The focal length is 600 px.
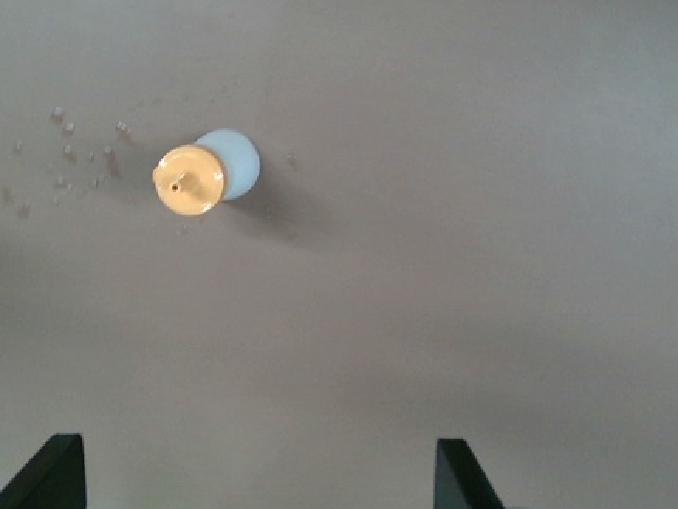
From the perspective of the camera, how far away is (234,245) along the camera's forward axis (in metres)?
0.622

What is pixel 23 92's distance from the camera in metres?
0.583

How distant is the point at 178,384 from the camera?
25.86 inches

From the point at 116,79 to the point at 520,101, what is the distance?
402 millimetres

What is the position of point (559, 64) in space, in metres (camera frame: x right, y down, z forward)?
(0.213, -0.185, 0.584)

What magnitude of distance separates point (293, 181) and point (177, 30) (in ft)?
0.616

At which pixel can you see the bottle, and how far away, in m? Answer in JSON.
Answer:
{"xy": [203, 177], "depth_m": 0.445}

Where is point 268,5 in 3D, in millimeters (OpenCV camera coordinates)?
(-68, -242, 568)

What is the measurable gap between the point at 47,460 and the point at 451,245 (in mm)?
528

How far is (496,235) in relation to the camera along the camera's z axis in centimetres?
62.2

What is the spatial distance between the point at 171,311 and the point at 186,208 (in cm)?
22.4

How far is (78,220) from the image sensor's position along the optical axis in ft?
2.015

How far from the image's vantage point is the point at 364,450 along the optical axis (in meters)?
0.676

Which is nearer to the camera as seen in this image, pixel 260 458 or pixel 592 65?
pixel 592 65

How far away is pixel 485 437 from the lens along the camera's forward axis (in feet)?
2.205

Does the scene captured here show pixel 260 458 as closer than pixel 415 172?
No

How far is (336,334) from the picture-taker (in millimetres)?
645
